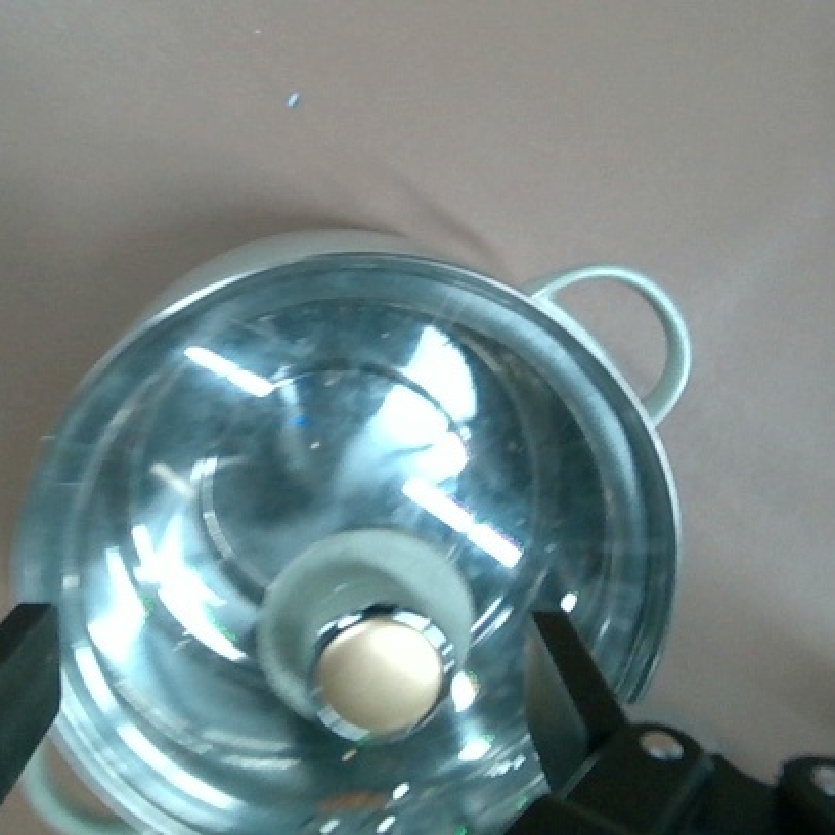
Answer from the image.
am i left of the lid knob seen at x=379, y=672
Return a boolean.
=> True
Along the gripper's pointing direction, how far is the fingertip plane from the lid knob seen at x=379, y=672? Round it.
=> 5cm
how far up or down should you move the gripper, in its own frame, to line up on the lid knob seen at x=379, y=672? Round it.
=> Down by 3cm
